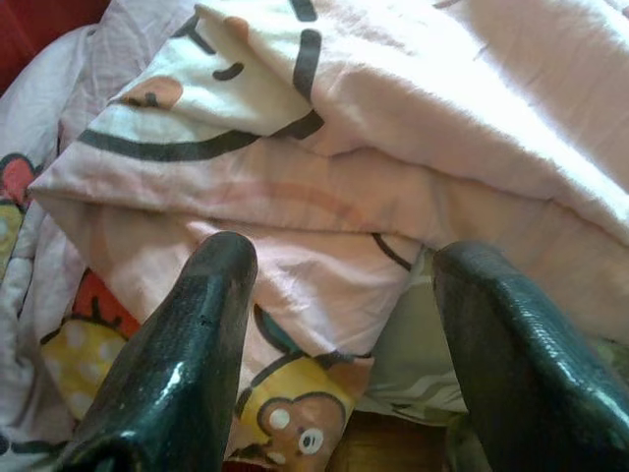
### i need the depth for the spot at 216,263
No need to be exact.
Looks like 0.08 metres.

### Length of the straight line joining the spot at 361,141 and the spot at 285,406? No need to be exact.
It's about 0.14 metres.

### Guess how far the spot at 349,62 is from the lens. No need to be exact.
The camera is 0.19 metres from the spot at 349,62.

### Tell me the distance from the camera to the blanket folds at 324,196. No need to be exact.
About 0.21 metres.

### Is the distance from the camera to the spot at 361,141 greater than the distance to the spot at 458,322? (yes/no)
Yes

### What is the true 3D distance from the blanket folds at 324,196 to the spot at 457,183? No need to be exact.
I'd say 0.07 metres.

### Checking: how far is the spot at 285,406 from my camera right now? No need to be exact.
Approximately 0.20 metres.

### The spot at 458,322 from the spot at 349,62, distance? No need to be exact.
Roughly 0.15 metres.

